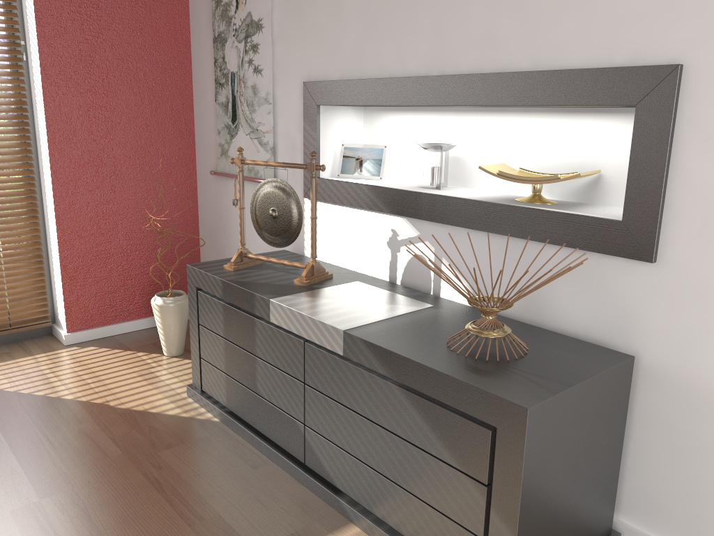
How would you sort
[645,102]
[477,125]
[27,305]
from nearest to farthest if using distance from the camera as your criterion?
[645,102]
[477,125]
[27,305]

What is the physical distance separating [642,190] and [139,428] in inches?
79.4

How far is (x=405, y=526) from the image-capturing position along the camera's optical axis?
1.76m

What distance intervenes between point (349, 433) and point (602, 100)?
1212 millimetres

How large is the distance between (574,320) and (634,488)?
1.68 feet

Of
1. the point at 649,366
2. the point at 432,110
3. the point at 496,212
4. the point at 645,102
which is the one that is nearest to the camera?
the point at 645,102

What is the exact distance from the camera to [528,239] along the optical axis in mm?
1859

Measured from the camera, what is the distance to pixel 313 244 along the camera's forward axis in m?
2.36

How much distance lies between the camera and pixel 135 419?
2.55m

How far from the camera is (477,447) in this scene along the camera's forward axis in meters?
1.51

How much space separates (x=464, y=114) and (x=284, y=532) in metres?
1.63

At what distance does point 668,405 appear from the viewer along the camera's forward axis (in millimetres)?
1702

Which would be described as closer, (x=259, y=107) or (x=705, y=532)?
(x=705, y=532)

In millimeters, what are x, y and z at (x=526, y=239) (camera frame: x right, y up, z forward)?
(536, 89, 1953)

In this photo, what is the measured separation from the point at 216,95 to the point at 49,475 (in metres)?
2.03

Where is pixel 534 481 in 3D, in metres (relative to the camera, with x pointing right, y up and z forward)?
(0.42, -0.50, 1.46)

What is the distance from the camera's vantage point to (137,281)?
354 cm

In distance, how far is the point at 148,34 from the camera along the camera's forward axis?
131 inches

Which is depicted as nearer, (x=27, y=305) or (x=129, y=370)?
(x=129, y=370)

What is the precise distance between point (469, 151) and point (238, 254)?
3.37ft

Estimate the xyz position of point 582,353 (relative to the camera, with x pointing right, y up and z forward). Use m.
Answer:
(0.62, -0.24, 1.70)

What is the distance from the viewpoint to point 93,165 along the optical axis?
3.26m
